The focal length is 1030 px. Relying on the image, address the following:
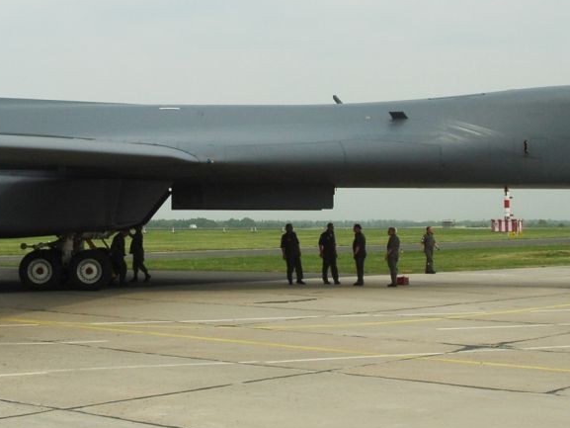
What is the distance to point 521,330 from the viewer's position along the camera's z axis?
10996 millimetres

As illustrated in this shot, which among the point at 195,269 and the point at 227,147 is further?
the point at 195,269

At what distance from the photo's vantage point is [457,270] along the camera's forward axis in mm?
23407

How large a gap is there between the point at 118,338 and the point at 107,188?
5595 millimetres

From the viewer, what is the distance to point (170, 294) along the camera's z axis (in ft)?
50.6

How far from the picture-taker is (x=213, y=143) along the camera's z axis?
15.7 m

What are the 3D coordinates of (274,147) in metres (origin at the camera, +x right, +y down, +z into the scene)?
(-0.18, -1.02, 15.87)

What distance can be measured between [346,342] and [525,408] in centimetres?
339

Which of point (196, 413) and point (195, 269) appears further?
point (195, 269)

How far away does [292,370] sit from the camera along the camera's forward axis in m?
7.99

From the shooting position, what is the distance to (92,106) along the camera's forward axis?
647 inches

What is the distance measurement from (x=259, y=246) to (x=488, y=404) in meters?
35.7

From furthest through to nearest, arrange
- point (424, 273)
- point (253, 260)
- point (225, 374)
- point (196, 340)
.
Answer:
point (253, 260)
point (424, 273)
point (196, 340)
point (225, 374)

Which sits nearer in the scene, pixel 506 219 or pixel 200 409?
pixel 200 409

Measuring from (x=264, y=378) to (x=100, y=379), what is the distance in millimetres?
1184

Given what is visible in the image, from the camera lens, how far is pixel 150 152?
14.1 m

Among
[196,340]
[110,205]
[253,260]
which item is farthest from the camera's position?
[253,260]

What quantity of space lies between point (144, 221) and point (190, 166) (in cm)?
169

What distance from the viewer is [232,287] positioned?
56.4 ft

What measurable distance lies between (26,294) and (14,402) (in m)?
9.15

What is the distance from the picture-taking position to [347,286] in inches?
709

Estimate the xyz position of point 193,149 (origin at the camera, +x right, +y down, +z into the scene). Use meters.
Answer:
(-1.41, -0.98, 15.59)

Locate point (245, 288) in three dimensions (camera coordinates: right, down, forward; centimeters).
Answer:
(-67, 121, 1711)
